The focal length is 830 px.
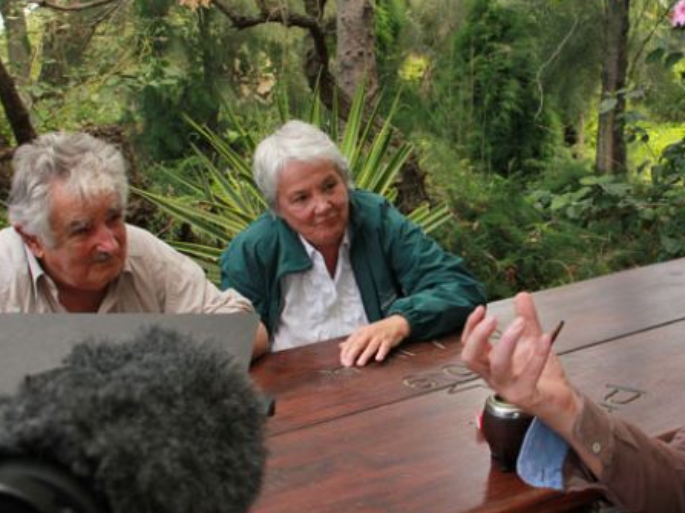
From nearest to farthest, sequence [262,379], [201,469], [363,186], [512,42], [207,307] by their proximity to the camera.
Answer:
[201,469]
[262,379]
[207,307]
[363,186]
[512,42]

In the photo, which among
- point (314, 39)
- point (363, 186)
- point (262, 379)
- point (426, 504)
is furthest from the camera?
point (314, 39)

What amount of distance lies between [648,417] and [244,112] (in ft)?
13.9

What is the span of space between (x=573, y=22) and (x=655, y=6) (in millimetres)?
703

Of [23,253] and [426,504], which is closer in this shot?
[426,504]

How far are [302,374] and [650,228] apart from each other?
9.30 feet

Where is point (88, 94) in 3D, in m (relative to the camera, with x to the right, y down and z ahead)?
(-1.54, -0.98, 5.11)

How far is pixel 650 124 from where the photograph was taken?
5.15 metres

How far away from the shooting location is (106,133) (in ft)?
13.2

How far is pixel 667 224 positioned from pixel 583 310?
1.84m

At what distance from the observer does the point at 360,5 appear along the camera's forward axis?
4.36 meters

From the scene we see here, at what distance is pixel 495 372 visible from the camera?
4.81 feet

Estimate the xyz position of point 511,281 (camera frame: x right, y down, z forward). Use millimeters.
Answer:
(942, 137, 4596)

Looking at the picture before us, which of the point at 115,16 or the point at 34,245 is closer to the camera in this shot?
the point at 34,245

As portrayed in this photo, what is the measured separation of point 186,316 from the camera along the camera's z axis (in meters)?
1.45

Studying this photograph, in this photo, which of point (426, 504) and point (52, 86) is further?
point (52, 86)

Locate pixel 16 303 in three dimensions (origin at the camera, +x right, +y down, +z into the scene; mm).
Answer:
(-870, 127, 2249)

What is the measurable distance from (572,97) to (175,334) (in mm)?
5957

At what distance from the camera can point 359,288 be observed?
2.79m

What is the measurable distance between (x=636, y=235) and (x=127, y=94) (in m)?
3.30

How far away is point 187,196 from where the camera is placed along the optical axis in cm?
442

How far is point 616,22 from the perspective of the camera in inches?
218

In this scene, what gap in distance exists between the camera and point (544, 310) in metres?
2.54
